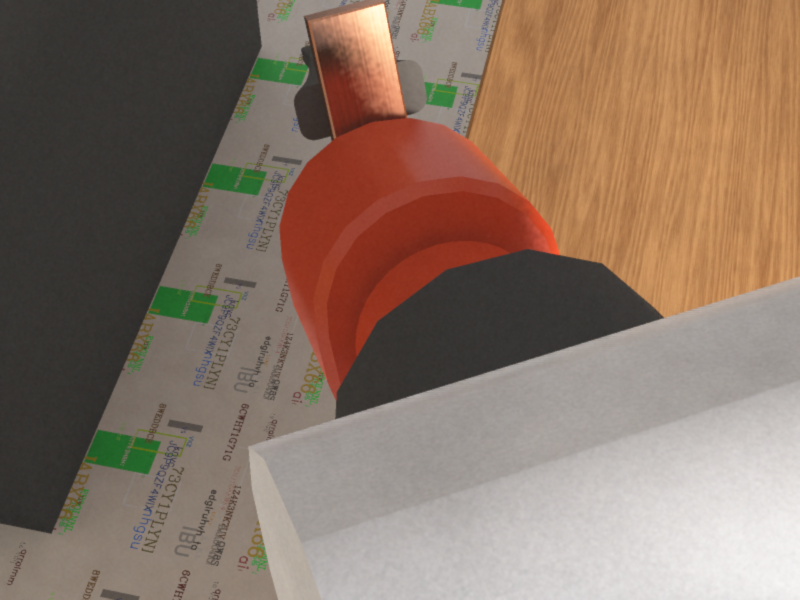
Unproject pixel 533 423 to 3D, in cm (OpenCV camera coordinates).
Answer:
(1.8, 1.7, 18.1)

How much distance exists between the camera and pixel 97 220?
1233mm

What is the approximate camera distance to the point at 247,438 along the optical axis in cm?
132.1

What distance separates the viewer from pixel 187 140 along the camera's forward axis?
1.45 meters

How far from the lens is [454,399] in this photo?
190mm

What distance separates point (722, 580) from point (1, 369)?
3.245ft

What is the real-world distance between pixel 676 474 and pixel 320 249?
0.14m

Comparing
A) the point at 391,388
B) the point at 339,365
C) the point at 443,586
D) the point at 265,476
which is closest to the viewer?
the point at 443,586

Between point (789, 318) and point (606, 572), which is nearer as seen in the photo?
point (606, 572)

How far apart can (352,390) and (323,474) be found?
0.233 feet

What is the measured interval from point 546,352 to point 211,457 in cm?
111.9

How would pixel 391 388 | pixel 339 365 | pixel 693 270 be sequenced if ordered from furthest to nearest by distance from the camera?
pixel 693 270 → pixel 339 365 → pixel 391 388

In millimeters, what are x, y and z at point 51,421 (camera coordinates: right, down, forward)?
(-316, 110, 1205)

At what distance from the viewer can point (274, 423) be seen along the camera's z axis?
4.368ft

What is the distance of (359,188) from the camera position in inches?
11.69

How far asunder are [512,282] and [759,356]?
63mm

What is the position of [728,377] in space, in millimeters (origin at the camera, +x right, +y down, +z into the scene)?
(45, 11, 184)

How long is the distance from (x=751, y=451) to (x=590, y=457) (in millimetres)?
21

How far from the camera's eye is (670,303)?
576 millimetres

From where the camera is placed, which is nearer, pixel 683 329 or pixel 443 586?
pixel 443 586

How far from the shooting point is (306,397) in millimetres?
1351

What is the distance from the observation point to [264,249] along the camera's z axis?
1.48 metres
